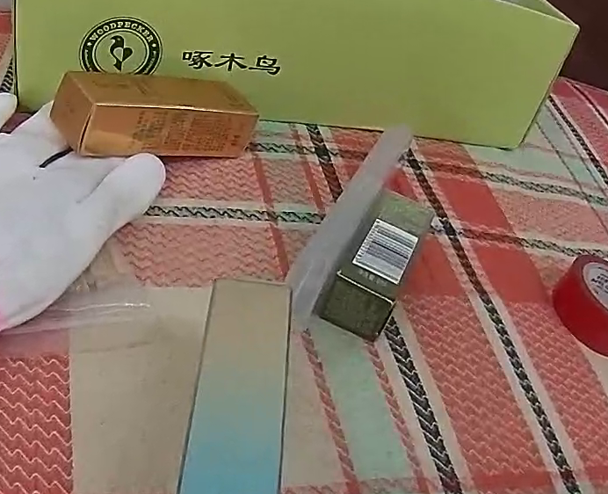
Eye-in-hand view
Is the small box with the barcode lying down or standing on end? The small box with the barcode is lying down on the cloth.
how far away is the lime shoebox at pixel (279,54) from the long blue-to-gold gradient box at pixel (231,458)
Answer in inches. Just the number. 8.3
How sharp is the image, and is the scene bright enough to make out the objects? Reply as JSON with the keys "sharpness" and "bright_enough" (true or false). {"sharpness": "slightly soft", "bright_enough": true}
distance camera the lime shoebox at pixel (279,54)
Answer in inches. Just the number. 11.7
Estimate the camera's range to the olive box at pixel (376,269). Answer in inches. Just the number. 8.8
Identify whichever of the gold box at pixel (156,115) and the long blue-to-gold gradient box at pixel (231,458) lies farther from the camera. gold box
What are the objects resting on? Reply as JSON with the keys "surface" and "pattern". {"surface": "cloth", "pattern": "plaid"}
